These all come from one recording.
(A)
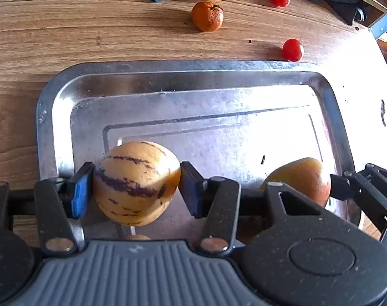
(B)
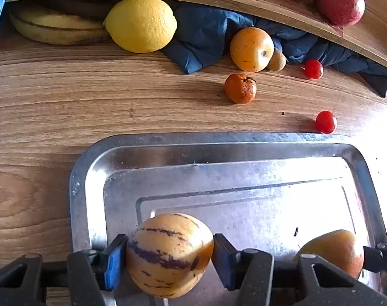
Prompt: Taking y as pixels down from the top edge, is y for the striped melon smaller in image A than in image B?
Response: yes

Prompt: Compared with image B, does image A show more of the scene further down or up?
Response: down

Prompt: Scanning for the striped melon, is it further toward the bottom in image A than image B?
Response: no

